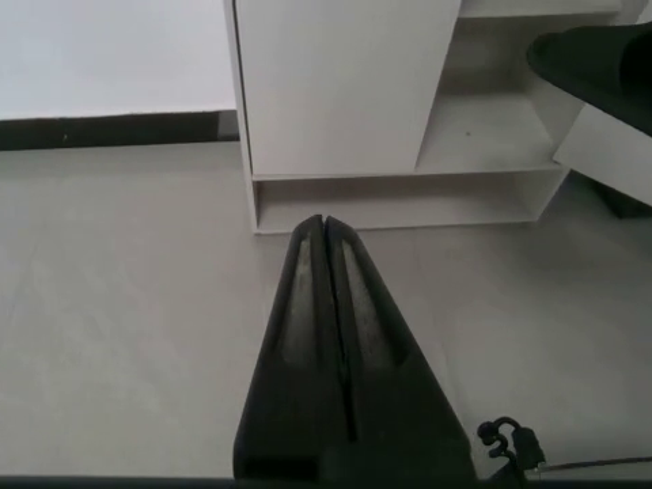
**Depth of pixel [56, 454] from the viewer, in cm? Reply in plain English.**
Seen from the camera, pixel [56, 454] lies at a depth of 50.3 cm.

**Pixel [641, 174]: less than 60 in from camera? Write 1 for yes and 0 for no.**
1

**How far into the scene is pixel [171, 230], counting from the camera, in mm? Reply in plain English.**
Relative to the camera, pixel [171, 230] sits at a depth of 720 mm.

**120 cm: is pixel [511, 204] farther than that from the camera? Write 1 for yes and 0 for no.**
0

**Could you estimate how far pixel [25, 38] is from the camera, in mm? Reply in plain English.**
The range from the camera to pixel [25, 38] is 666 mm.

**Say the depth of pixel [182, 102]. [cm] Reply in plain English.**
The camera is separated from pixel [182, 102] by 78.9 cm.

